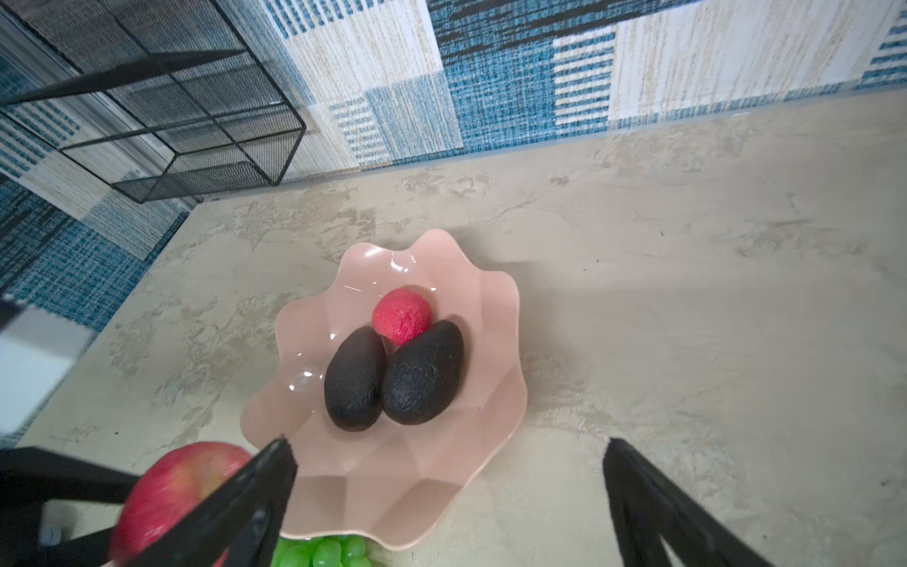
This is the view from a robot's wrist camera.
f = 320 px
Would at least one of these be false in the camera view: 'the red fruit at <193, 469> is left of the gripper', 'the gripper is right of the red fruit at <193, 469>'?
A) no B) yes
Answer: A
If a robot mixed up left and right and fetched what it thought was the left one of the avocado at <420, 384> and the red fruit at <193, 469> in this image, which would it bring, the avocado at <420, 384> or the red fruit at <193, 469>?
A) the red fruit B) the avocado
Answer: B
